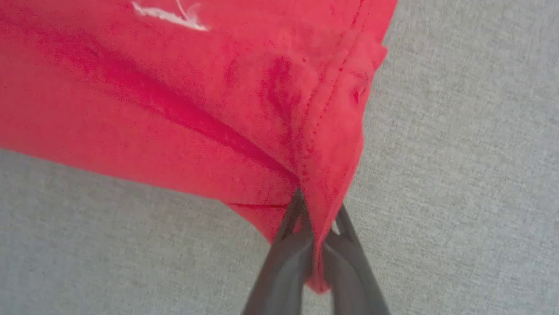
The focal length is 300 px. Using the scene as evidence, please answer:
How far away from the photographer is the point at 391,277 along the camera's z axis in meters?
0.15

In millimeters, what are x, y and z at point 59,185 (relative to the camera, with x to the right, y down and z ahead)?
(-111, 14, 158)

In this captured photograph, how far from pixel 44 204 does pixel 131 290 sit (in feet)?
0.20

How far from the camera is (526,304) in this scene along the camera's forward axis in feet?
0.50

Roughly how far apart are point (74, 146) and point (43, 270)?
0.215 feet

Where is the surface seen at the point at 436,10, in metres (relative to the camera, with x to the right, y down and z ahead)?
(0.081, -0.076, 0.149)

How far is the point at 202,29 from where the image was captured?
14.7cm

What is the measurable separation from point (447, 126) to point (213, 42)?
4.90 inches

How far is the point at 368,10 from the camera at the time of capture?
147mm

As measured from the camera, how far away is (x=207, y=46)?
0.480ft

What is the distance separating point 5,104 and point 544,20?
0.926ft

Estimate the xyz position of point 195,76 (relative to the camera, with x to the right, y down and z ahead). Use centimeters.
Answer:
(-3.9, -3.7, 14.4)

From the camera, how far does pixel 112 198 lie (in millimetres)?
157

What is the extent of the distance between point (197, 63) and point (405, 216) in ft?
0.42

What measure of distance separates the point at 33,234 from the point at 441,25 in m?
0.23

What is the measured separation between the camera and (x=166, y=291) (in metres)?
0.15

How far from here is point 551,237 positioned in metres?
0.15

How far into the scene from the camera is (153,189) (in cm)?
15.6
